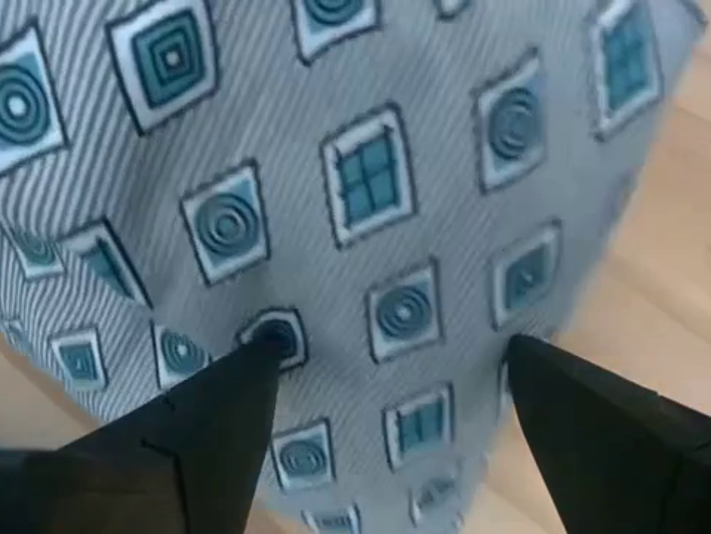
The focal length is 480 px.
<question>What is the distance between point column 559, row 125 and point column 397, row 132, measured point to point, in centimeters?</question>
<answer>3.1 cm.</answer>
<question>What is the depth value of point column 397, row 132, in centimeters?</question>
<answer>8.4 cm.</answer>
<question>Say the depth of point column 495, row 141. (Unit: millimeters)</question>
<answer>86 mm.</answer>
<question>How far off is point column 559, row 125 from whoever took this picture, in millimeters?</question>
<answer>88 mm.</answer>
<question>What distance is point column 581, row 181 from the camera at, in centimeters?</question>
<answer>9.5 cm.</answer>
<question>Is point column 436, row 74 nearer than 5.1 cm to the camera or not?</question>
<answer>No.</answer>
